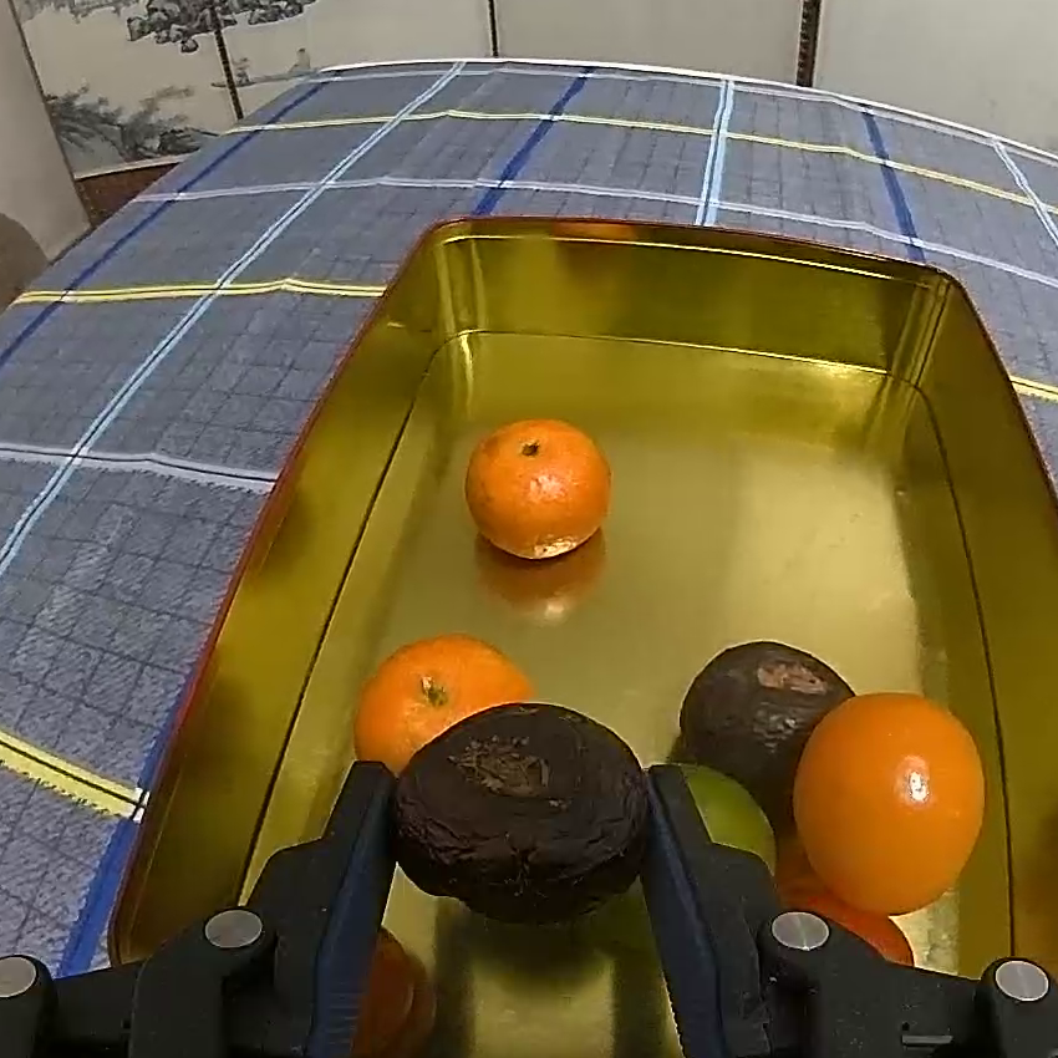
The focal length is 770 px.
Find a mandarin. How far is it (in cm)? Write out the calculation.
Location: (538, 489)
Endpoints: (464, 491), (610, 491)
Span in pixels = 610 - 464 = 146 px
Actual span: about 3.7 cm
Distance = focal length * actual span / span in pixels = 770 * 3.7 / 146 = 19.5 cm
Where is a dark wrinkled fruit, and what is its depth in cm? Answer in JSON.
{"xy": [766, 707], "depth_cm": 14.6}
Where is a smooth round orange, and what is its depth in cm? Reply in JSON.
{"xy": [890, 784], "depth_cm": 11.0}
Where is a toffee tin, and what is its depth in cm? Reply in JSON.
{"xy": [1046, 539], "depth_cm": 14.6}
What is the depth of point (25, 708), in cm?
18.7
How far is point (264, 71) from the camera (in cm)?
104.8
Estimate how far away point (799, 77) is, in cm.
69.7
